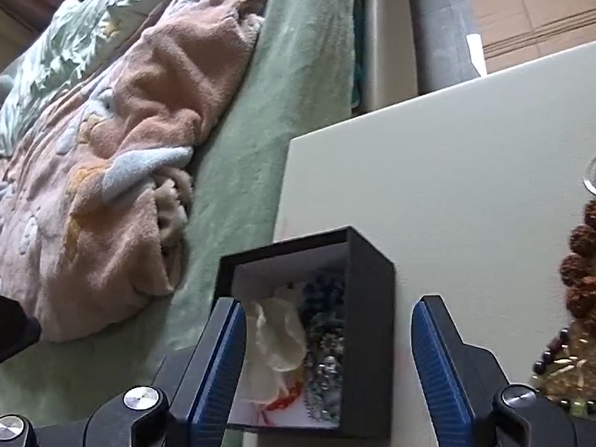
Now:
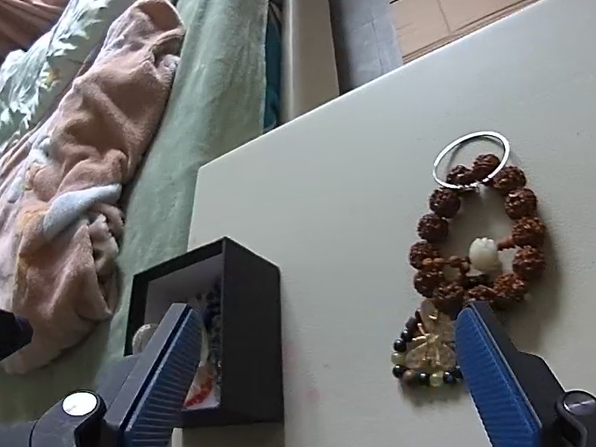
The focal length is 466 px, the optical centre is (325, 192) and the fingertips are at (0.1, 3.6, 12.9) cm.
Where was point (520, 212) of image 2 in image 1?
out of view
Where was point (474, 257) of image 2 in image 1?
out of view
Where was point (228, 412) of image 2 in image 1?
[341, 431]
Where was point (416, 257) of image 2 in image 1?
[570, 272]
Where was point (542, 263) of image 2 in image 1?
out of view
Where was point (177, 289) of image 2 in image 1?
[271, 277]
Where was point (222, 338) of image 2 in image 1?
[341, 342]
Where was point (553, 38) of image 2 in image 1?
out of view
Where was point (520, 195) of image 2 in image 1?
out of view
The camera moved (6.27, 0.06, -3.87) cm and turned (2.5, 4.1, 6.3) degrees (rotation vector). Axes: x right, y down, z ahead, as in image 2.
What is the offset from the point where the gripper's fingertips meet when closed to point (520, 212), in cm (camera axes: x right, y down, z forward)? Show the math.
Same point in image 1: out of view, so can't triangulate
Estimated depth ~ 23.4 cm
Right of the camera ~ 10.5 cm
Down from the camera ~ 1.1 cm
From the fingertips = (right, down, depth) - fingertips = (10.5, 1.1, 23.4) - (0.1, 3.6, 12.9) = (10.4, -2.5, 10.5) cm
Between the fingers? no
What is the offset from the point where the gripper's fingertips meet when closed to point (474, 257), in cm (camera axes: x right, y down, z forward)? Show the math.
Same point in image 1: out of view, so can't triangulate
Estimated depth ~ 24.0 cm
Right of the camera ~ 8.1 cm
Down from the camera ~ 3.5 cm
From the fingertips = (right, down, depth) - fingertips = (8.1, 3.5, 24.0) - (0.1, 3.6, 12.9) = (8.0, -0.1, 11.1) cm
Between the fingers? no
